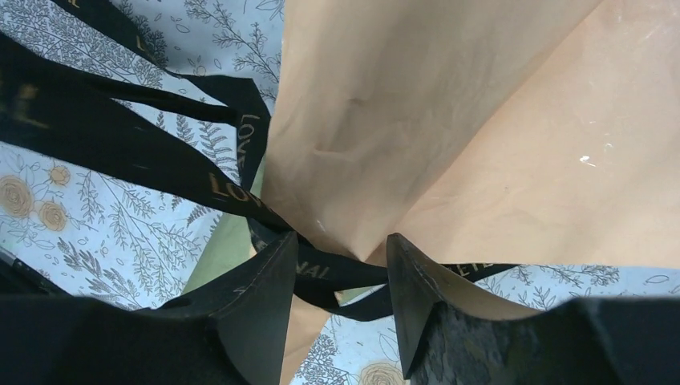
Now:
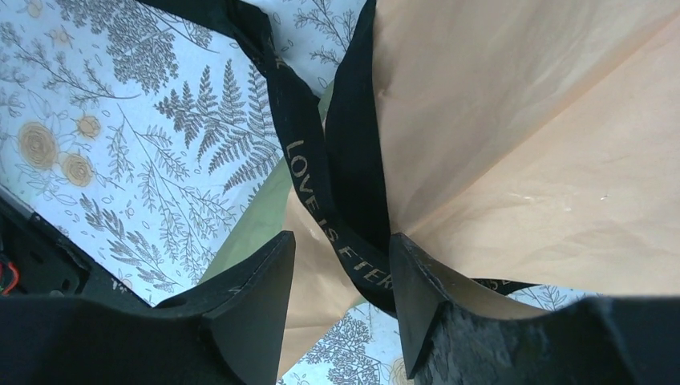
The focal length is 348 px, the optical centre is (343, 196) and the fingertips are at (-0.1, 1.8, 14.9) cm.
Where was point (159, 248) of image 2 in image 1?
[134, 282]
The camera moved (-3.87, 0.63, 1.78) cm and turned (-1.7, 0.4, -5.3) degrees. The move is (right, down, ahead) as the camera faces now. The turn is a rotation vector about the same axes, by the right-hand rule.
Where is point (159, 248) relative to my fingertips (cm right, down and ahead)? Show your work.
In image 1: (134, 282)
Lens distortion: small
Without the rotation = (134, 282) rotated by (1.7, -0.4, 5.3) degrees = (125, 252)
Shift in x = 125 − 159 = -34 px
Pixels from centre = 125 − 343 = -218 px
Depth = (focal length × move right − pixels from centre × move ahead) / shift = (348 × (-3.87) − (-218) × 1.78) / (-34) = (-1346.76 − (-388.04)) / (-34) = -958.72 / (-34) = 28.2 cm
Right of the camera = (x − centre x) × depth / focal length = (159 − 343) × 28.2 / 348 = -14.9 cm
Down from the camera = (y − centre y) × depth / focal length = (248 − 196) × 28.2 / 348 = 4.2 cm
Offset = (right, down, depth) − fingertips = (-14.9, 4.2, 28.2) − (-0.1, 1.8, 14.9) = (-14.8, 2.4, 13.3) cm
Between the fingers? no
